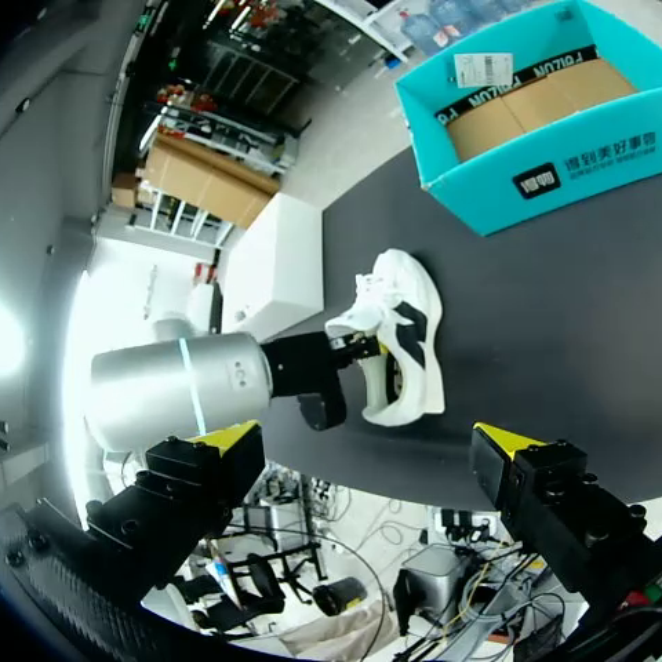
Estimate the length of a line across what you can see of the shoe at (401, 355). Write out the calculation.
Actual size ≈ 23.4 cm
Edge pixels: (366, 274), (426, 412)
Size in pixels = √((426 − 366)² + (412 − 274)²) = 150 px
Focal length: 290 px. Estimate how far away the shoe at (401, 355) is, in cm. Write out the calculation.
Depth = focal length × actual size ÷ size in pixels = 290 × 23.4 ÷ 150 = 45.2 cm
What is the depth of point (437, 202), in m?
0.490
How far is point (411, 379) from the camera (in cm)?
40.3
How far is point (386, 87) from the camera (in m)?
2.068
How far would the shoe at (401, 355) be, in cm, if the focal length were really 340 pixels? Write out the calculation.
Depth = focal length × actual size ÷ size in pixels = 340 × 23.4 ÷ 150 = 53.0 cm
